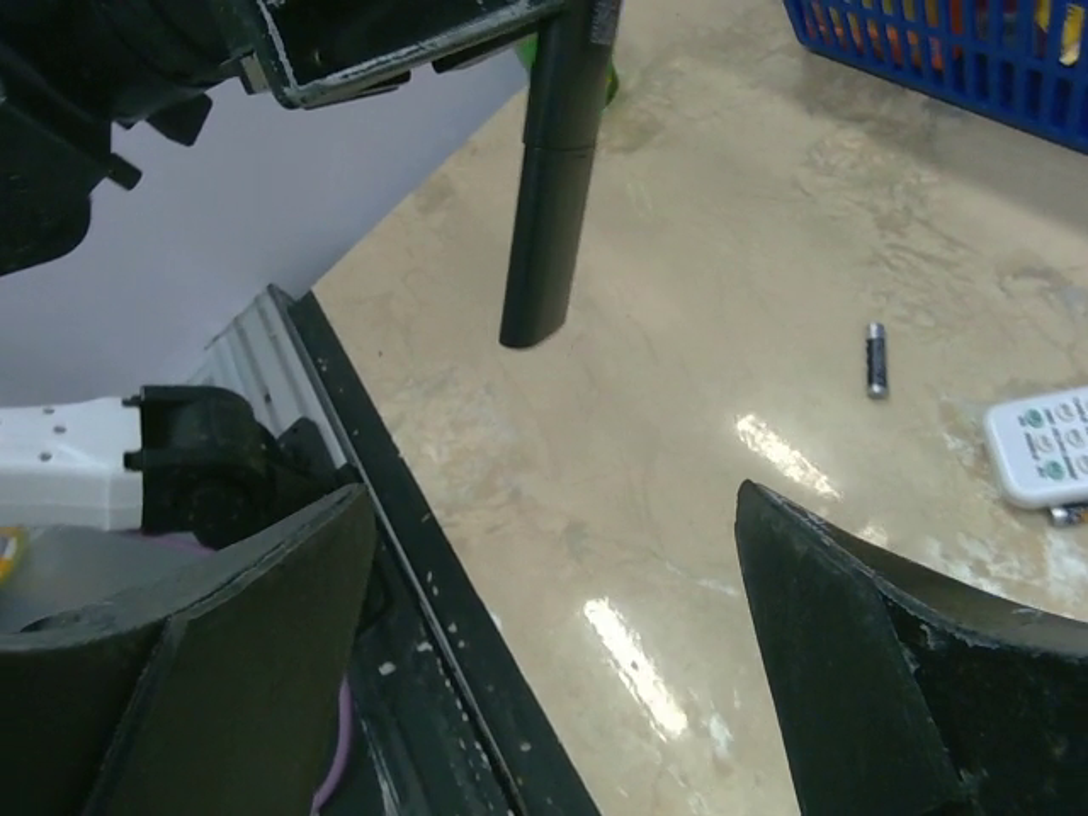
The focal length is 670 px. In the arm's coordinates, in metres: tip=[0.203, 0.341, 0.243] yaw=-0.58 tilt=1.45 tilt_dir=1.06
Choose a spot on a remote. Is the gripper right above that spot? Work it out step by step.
Remote: pixel (1037, 434)
Going straight down, the gripper lands at: (772, 676)
Offset right in the picture ~ 0.135 m
Offset up in the picture ~ 0.085 m
Picture right, in the arm's axes = (cos(yaw), sin(yaw)) = (cos(-0.58), sin(-0.58)) = (0.836, -0.548)
Picture up, in the arm's axes = (-sin(yaw), cos(yaw)) = (0.548, 0.836)
Move = offset right * picture right + offset up * picture up = 0.135 * (0.836, -0.548) + 0.085 * (0.548, 0.836) = (0.159, -0.003) m
Target = tip + move = (0.203, 0.341) + (0.159, -0.003) = (0.362, 0.338) m
Distance to move = sqrt(0.159**2 + (-0.003)**2) = 0.159 m
Lined up (within 0.02 m)? 0.159 >= 0.02, so no
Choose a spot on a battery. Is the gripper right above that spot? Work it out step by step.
Battery: pixel (874, 335)
Going straight down, the gripper lands at: (772, 676)
Offset right in the picture ~ 0.084 m
Offset up in the picture ~ 0.165 m
Picture right, in the arm's axes = (cos(yaw), sin(yaw)) = (cos(-0.58), sin(-0.58)) = (0.836, -0.548)
Picture up, in the arm's axes = (-sin(yaw), cos(yaw)) = (0.548, 0.836)
Move = offset right * picture right + offset up * picture up = 0.084 * (0.836, -0.548) + 0.165 * (0.548, 0.836) = (0.161, 0.092) m
Target = tip + move = (0.203, 0.341) + (0.161, 0.092) = (0.364, 0.433) m
Distance to move = sqrt(0.161**2 + 0.092**2) = 0.185 m
Lined up (within 0.02 m)? 0.185 >= 0.02, so no
